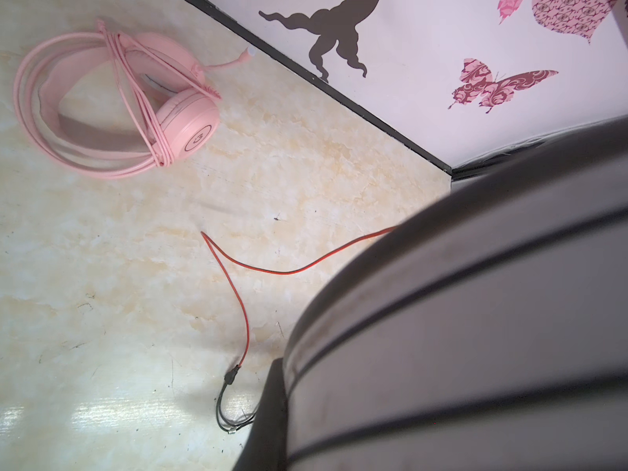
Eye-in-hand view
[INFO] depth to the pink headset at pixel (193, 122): 323 mm
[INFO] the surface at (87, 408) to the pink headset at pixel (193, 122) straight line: 371 mm
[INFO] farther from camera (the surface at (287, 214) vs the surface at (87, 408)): the surface at (287, 214)
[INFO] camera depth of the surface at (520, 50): 504 mm
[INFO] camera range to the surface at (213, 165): 429 mm
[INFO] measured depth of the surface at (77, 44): 322 mm
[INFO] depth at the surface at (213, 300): 422 mm
